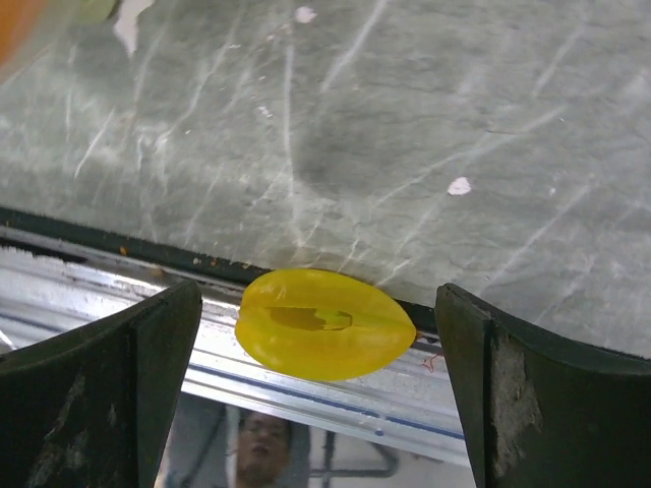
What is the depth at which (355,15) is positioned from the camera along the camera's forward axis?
0.560 feet

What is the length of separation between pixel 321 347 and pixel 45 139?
19.2 centimetres

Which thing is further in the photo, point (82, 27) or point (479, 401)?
point (82, 27)

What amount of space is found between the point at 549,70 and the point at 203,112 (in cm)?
16.0

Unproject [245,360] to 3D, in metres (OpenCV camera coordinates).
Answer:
(-0.059, 0.080, 0.268)

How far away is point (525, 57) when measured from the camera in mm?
167

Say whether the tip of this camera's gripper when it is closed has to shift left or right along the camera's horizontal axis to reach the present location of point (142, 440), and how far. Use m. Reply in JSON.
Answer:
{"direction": "left", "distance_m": 0.047}

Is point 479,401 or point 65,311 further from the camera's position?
point 65,311

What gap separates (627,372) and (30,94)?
0.273 m

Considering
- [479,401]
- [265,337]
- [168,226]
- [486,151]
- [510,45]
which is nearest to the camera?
[479,401]

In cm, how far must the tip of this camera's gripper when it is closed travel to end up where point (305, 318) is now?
6.0

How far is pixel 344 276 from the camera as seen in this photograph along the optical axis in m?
0.229

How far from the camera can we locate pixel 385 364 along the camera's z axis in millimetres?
215

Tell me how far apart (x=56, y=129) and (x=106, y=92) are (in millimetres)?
41

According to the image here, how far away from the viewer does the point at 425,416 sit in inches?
10.43

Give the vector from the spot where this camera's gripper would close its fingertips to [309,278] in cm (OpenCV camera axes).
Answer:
(-0.9, 0.3, 6.3)

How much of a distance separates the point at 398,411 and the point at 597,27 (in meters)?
0.236

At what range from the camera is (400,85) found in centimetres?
18.0

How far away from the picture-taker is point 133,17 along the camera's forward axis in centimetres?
18.5

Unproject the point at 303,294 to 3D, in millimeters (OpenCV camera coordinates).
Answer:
(-15, 28, 207)

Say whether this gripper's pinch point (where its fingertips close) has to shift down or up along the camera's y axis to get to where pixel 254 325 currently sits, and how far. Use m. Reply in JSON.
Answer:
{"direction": "down", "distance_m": 0.028}

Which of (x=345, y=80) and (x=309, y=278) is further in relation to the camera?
(x=309, y=278)

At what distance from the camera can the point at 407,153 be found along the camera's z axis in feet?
0.632

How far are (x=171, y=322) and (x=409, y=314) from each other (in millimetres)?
149

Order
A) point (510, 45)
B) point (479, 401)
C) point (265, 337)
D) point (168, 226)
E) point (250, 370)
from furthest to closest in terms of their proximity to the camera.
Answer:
1. point (250, 370)
2. point (168, 226)
3. point (265, 337)
4. point (510, 45)
5. point (479, 401)

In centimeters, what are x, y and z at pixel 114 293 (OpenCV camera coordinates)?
(-14.5, 3.4, 26.2)

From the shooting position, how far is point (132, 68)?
7.72 inches
